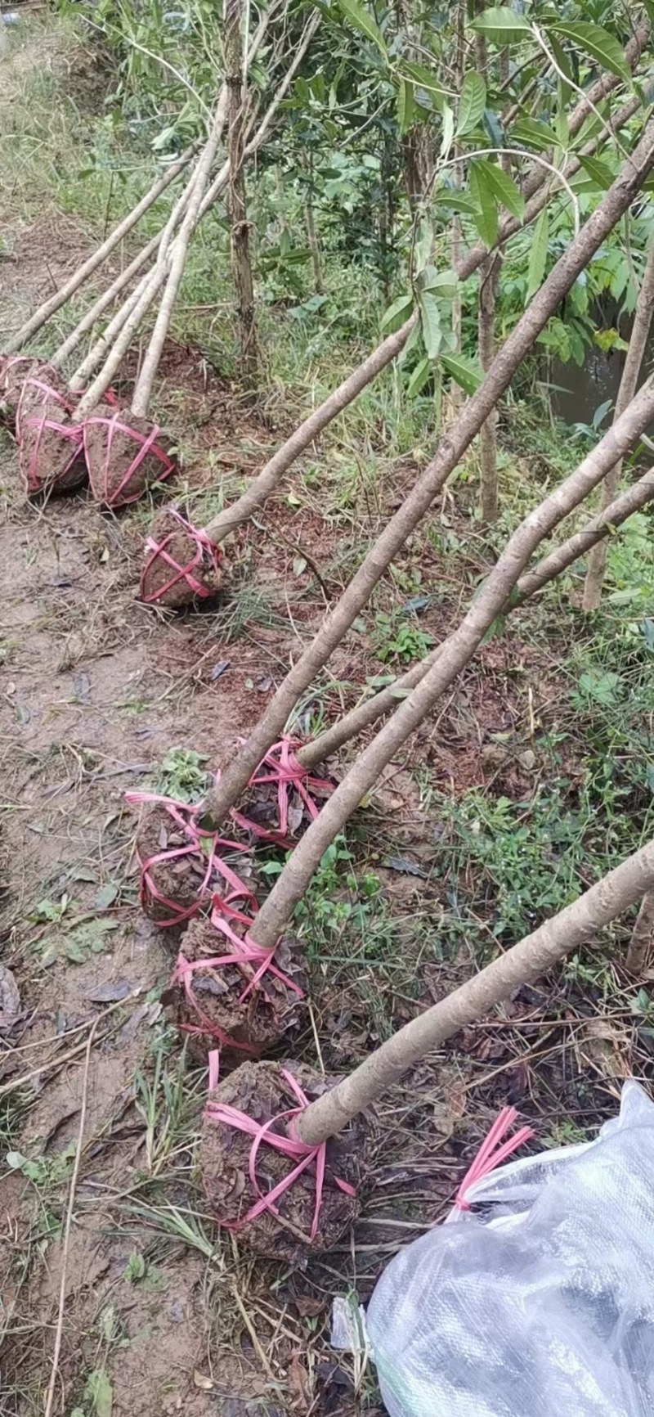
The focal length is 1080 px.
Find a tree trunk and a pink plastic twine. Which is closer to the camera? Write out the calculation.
Tree trunk: pixel (365, 367), depth ≈ 237.6 cm
Pink plastic twine: pixel (278, 1145), depth ≈ 175.2 cm
Comparison: 175.2 < 237.6
Closer: pink plastic twine
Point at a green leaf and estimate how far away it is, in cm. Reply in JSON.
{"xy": [538, 254], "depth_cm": 166.9}
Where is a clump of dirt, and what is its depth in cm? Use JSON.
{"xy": [275, 1165], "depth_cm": 175.4}
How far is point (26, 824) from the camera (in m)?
2.537
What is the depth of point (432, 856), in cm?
243.4
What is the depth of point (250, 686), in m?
2.879
